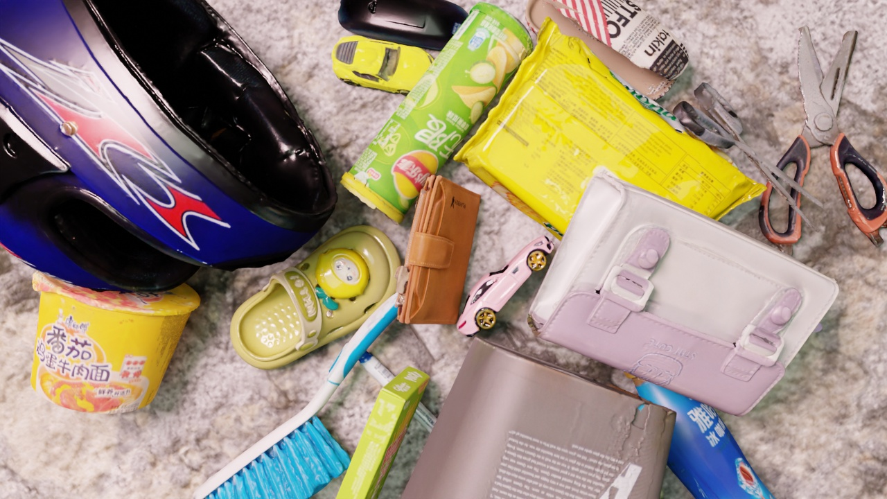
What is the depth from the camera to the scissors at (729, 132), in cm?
56.9
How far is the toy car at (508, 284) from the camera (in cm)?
60.3
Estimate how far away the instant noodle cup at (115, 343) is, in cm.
59.9
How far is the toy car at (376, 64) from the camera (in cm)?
63.2
